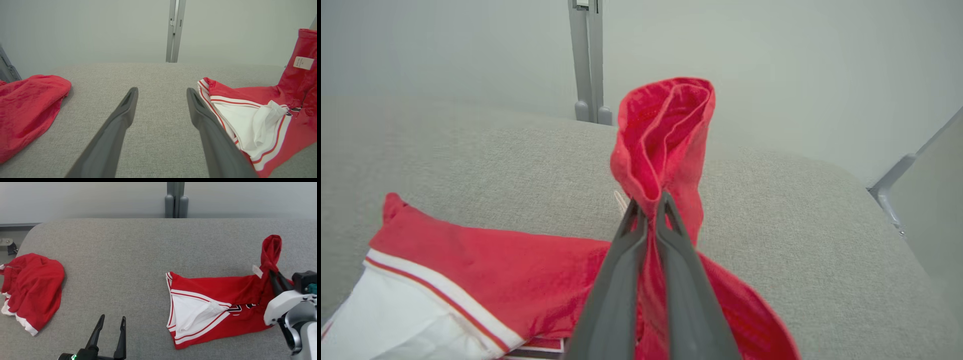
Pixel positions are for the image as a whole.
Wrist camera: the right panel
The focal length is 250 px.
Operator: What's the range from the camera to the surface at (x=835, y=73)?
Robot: The depth is 22.8 inches.
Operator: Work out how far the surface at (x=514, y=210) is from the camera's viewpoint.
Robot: 10.6 inches, roughly.
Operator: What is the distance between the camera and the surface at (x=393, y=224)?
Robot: 8.0 inches.
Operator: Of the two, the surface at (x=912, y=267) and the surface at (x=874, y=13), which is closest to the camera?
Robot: The surface at (x=912, y=267) is closest.
